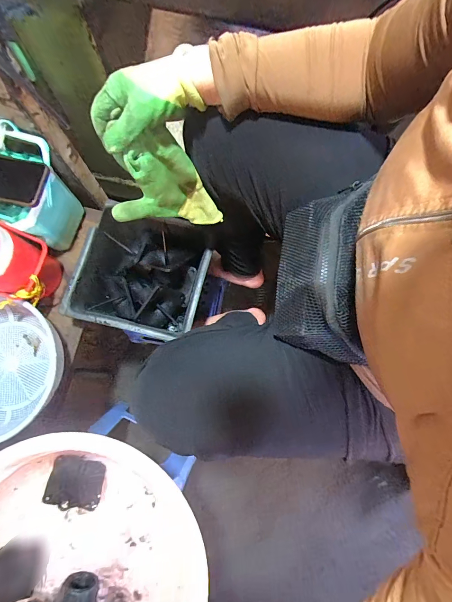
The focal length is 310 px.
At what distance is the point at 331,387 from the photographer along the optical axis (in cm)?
34.3

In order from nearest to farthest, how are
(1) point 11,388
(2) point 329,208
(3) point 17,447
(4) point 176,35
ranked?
(2) point 329,208
(3) point 17,447
(1) point 11,388
(4) point 176,35

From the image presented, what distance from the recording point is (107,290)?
0.696m

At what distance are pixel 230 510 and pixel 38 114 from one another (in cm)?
114.2

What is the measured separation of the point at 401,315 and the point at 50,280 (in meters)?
0.665

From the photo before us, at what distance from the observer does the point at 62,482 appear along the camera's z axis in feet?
1.754

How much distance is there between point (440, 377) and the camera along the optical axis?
14.8cm

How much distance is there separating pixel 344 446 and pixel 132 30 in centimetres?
78.1

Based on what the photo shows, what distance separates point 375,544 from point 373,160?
1.123 metres

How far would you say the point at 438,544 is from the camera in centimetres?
12.8

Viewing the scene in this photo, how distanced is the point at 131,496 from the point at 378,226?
609 millimetres

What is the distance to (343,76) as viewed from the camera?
12.83 inches

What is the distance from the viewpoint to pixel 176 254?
692 mm

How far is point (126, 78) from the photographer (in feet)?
1.069

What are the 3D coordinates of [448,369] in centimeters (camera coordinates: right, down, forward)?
(10.5, 3.3, 14.5)

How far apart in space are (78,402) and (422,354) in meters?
1.034

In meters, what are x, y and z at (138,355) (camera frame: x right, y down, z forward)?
(-0.310, 0.191, 1.080)

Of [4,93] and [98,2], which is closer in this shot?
[4,93]

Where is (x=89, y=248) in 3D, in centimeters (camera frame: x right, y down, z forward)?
(-26.7, -10.3, 59.8)

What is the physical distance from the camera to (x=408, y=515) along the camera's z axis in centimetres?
93.9

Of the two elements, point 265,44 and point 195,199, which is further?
point 195,199

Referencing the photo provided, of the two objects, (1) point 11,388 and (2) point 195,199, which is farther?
(1) point 11,388

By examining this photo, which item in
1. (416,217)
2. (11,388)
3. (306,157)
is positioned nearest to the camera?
(416,217)
